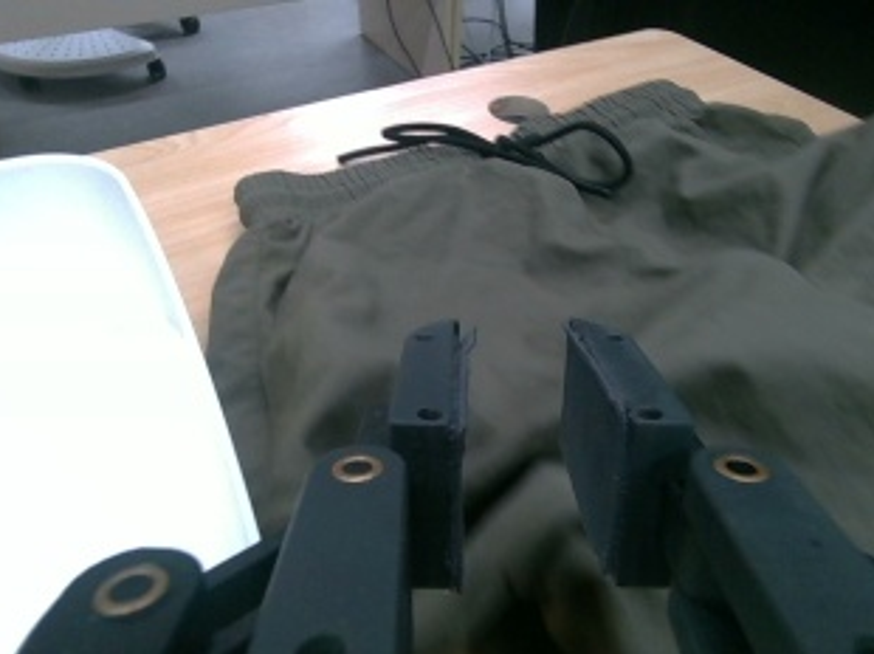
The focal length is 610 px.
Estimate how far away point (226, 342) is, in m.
0.28
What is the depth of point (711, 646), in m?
0.07
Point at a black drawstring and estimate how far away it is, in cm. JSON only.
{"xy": [514, 147], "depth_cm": 39.7}
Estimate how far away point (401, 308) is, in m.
0.30
